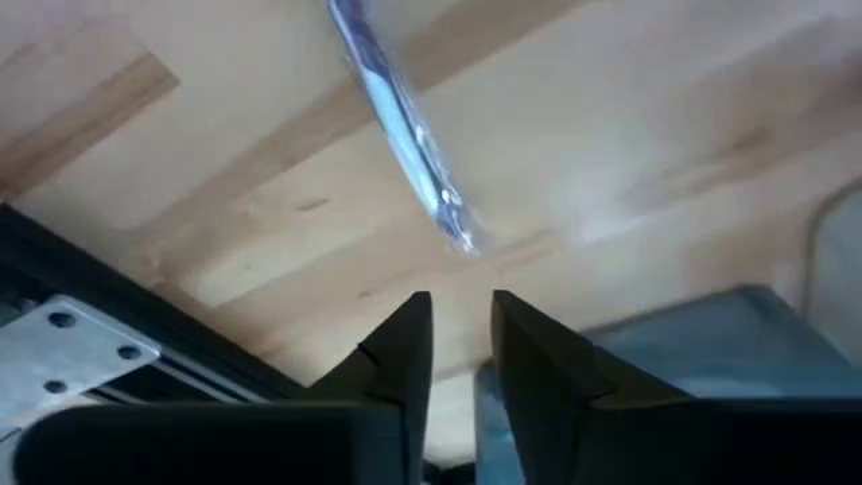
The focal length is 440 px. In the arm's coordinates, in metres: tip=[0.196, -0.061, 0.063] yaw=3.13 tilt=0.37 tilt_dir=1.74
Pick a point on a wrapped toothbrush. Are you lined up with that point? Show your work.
Wrapped toothbrush: pixel (398, 123)
Where the gripper would land: (443, 155)
Gap right in the image ≈ -0.016 m
Gap up in the image ≈ 0.018 m
Image right, in the arm's axes = (cos(yaw), sin(yaw)) = (cos(3.13), sin(3.13)) = (-1.000, 0.012)
Image up, in the arm's axes = (-sin(yaw), cos(yaw)) = (-0.012, -1.000)
Move = gap right × image right + gap up × image up = -0.016 × (-1.000, 0.012) + 0.018 × (-0.012, -1.000) = (0.016, -0.018) m
Goal = tip + move = (0.196, -0.061) + (0.016, -0.018) = (0.212, -0.079) m
Distance to move = √(0.016² + (-0.018)²) = 0.024 m
Lined up (within 0.02 m)? 0.024 ≥ 0.02, so no
